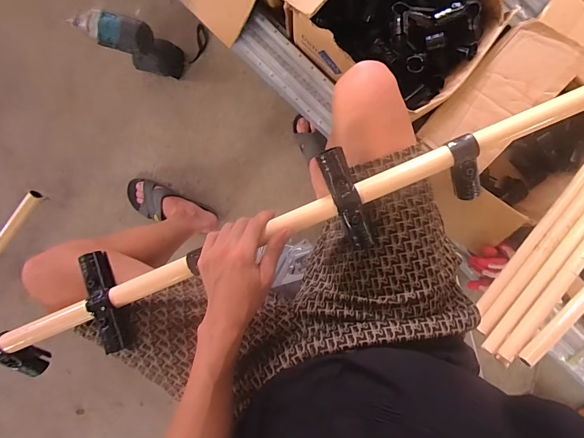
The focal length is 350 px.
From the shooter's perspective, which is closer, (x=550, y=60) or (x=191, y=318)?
(x=191, y=318)

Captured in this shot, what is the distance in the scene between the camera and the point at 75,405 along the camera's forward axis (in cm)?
109.7

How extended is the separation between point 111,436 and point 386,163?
4.177 ft

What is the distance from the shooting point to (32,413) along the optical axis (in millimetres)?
1142

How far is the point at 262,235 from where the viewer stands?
42.8 cm

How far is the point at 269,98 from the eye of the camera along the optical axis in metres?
0.908

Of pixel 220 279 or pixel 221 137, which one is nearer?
pixel 220 279

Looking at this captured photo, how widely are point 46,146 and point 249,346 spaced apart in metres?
1.016

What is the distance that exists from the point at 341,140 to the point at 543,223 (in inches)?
19.49

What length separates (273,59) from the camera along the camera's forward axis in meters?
0.760

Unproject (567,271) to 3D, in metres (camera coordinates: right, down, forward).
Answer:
(0.503, 0.096, 0.594)

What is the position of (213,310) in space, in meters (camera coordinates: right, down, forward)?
(-0.088, 0.106, 0.411)

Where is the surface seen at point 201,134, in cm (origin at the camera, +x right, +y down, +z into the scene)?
(-24.2, -23.0, 97.5)

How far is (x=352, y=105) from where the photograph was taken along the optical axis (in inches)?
17.32

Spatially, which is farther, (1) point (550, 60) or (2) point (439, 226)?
(1) point (550, 60)

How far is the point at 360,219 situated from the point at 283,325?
18.4 cm

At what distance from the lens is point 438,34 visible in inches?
25.12

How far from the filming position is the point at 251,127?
3.103 feet

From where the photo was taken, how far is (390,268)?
1.470 feet

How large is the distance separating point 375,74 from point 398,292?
0.940 feet

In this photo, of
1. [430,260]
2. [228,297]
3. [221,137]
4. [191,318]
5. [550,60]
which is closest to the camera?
[228,297]

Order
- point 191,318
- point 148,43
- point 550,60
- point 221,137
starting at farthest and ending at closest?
point 221,137 > point 148,43 > point 550,60 > point 191,318

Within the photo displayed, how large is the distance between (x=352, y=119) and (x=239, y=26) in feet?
1.438
